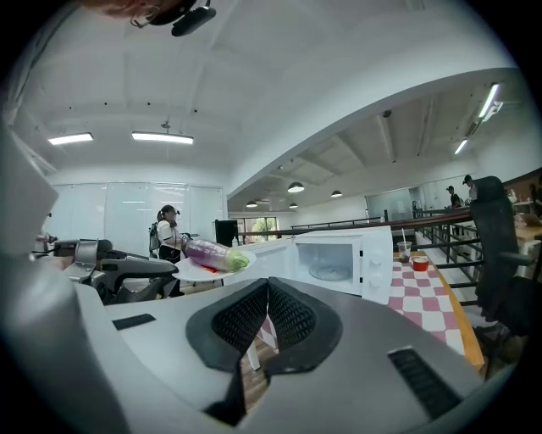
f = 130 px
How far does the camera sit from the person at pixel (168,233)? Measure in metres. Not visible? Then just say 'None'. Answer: 1.42 m
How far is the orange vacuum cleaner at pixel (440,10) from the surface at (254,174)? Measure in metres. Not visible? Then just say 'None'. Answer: None
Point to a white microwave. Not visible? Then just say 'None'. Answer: (339,258)
